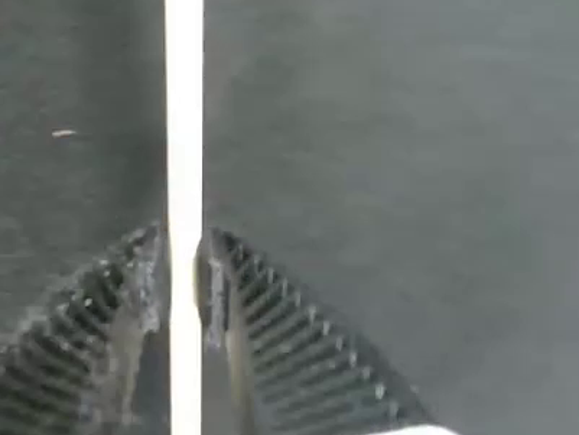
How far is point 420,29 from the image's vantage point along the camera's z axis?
0.175 m

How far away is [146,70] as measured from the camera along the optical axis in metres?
0.157

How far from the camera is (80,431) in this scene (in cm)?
8.5

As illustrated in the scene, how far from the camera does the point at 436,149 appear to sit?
185 mm

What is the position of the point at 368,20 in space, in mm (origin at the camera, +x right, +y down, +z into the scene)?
(21, -51, 170)

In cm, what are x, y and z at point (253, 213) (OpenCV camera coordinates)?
(-1.0, -0.1, 17.4)

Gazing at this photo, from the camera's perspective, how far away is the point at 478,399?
8.26 inches

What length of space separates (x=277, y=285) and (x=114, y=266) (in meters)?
0.029

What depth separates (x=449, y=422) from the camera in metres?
0.209

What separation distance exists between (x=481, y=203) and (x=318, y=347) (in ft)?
0.355

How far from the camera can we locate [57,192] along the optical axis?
0.159m

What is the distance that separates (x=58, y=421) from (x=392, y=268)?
121mm

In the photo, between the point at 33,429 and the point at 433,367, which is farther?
the point at 433,367

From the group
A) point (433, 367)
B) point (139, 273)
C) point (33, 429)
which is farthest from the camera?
point (433, 367)

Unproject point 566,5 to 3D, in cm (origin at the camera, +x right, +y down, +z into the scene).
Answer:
(7.6, -5.8, 18.5)

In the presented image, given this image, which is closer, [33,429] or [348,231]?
[33,429]

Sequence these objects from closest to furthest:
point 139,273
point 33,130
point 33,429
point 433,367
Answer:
point 33,429, point 139,273, point 33,130, point 433,367

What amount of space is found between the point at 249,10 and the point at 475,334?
0.379 feet

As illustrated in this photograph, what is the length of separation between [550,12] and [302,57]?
0.071 m

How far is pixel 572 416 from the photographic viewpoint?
0.222 metres

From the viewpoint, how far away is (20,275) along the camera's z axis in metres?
0.162

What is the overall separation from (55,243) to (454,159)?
0.360ft
